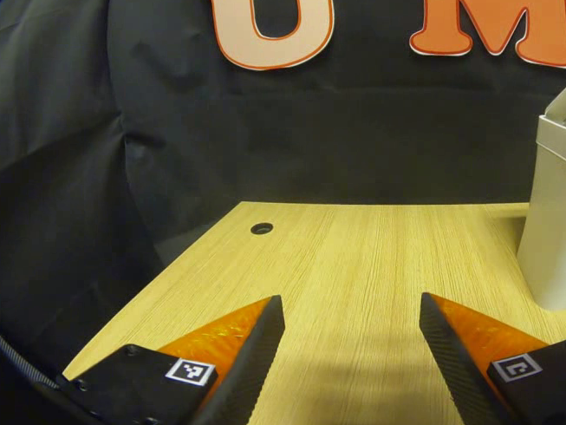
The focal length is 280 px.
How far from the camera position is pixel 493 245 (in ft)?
1.403

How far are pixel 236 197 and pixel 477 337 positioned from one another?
2.202 feet

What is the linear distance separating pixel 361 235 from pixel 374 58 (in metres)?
0.398

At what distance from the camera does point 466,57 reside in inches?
13.19

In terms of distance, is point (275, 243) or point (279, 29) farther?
point (275, 243)

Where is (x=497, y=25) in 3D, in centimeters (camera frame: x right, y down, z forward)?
(35.2, -37.1, 26.5)

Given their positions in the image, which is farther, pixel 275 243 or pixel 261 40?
pixel 275 243

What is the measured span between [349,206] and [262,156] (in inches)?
9.79

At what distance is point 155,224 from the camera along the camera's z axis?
2.262ft

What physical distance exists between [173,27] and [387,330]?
76.4cm

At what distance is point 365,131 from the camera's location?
19.94 inches

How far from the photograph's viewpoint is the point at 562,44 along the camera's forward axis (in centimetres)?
21.4

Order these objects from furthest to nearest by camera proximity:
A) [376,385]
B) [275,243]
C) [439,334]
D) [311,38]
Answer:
[275,243], [311,38], [376,385], [439,334]

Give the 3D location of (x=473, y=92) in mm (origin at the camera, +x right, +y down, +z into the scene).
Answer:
(339, -248, 372)

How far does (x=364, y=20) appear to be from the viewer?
0.355 metres

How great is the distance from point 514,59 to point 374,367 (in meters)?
0.626

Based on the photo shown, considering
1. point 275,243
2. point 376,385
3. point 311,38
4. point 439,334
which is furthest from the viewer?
point 275,243

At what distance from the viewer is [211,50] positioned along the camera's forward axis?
1.602ft

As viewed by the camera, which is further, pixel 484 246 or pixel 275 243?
pixel 275 243

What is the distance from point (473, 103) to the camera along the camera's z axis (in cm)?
38.5

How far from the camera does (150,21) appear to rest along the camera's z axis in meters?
0.431

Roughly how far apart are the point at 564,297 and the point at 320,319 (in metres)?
0.376

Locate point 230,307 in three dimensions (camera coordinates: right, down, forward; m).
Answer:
(-0.097, 0.183, 0.446)
